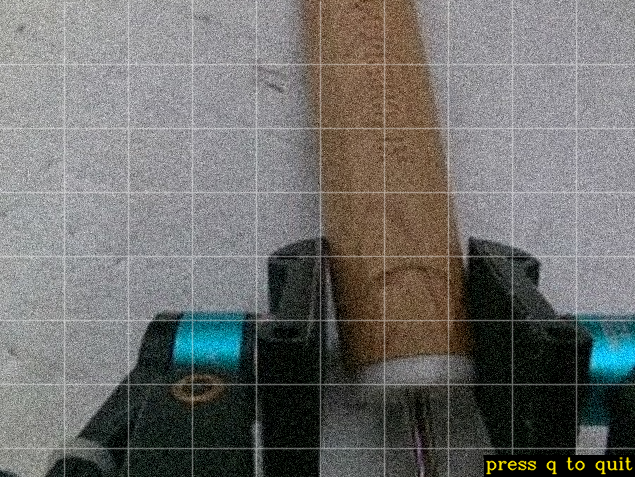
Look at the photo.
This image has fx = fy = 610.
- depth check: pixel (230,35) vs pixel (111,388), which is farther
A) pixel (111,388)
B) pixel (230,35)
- B)
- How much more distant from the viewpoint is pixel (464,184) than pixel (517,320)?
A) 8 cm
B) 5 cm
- B)
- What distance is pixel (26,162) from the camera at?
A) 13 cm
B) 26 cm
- A)
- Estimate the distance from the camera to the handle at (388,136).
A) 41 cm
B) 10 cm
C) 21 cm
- B)
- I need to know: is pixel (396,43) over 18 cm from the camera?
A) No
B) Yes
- A)
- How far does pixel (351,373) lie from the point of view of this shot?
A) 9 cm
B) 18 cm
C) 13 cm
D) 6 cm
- A)
